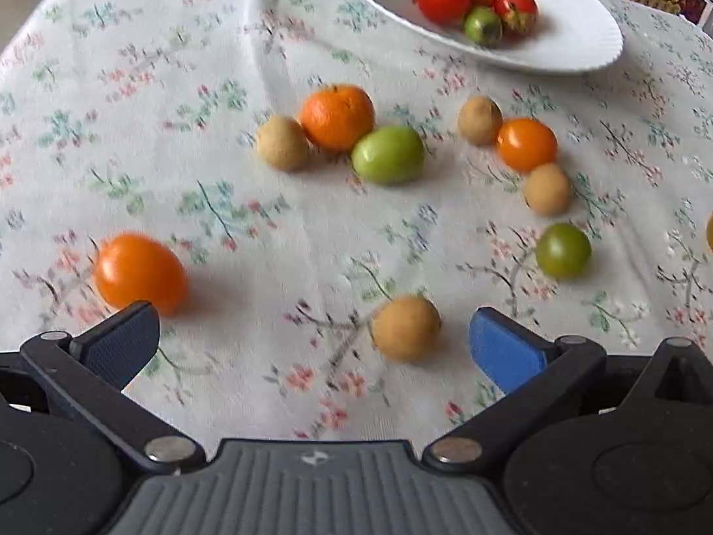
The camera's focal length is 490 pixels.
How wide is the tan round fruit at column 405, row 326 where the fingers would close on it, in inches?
It's about 1.0 in across.
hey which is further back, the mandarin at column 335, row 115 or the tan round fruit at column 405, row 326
The more distant is the mandarin.
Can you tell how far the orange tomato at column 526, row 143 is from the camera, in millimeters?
It's 240 mm away.
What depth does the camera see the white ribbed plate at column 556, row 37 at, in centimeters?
The white ribbed plate at column 556, row 37 sits about 32.4 cm away.
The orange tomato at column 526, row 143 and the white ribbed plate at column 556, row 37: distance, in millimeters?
144 mm
